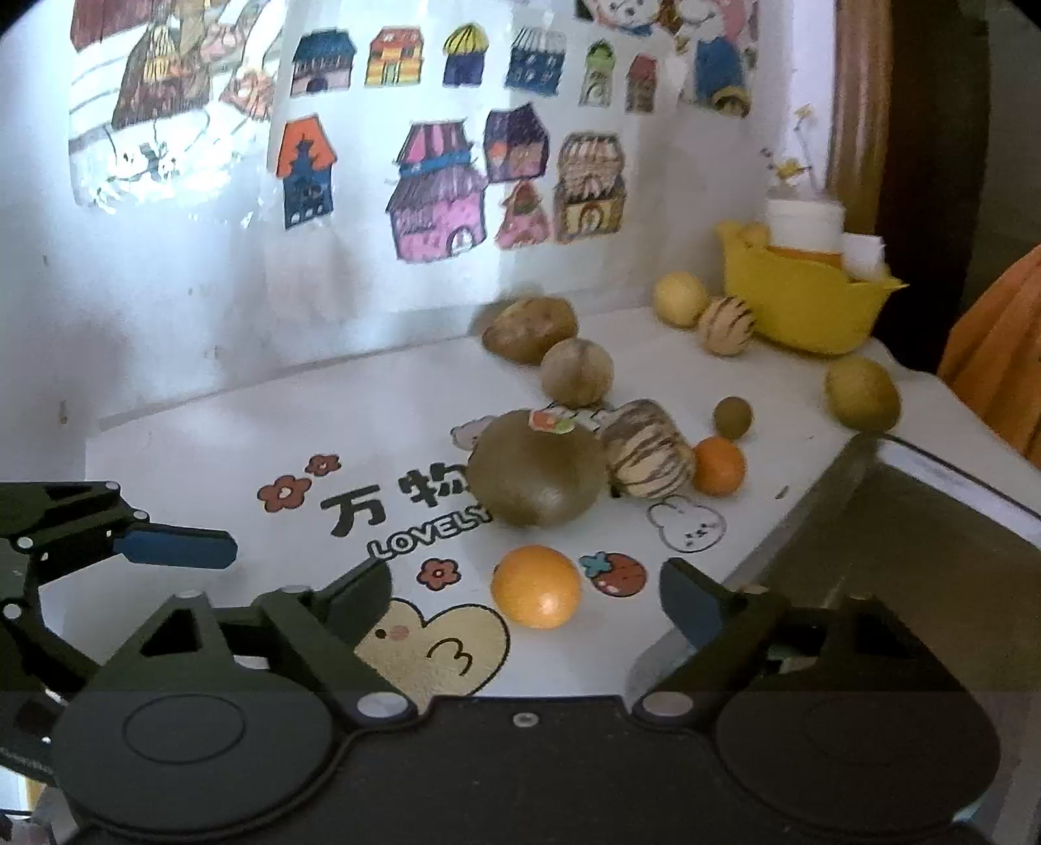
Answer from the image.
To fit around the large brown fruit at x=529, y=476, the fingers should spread 0.044 metres.
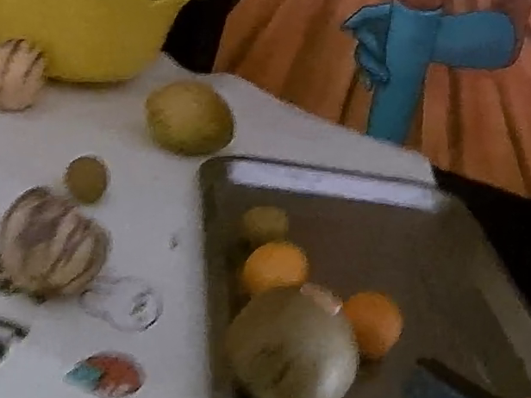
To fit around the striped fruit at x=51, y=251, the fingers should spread 0.049 metres.
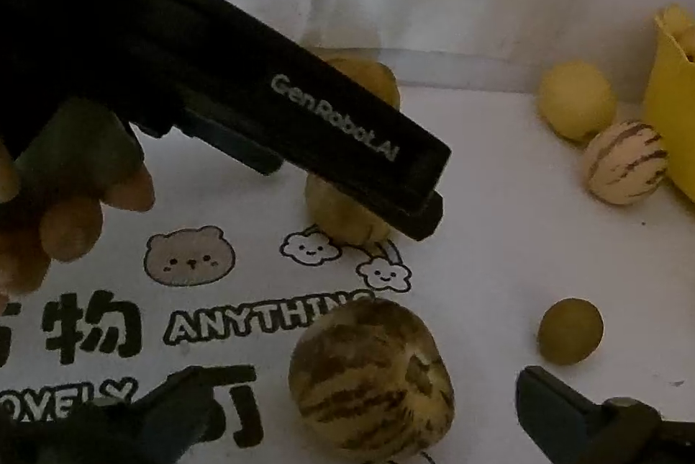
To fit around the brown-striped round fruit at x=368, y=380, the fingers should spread 0.046 metres.
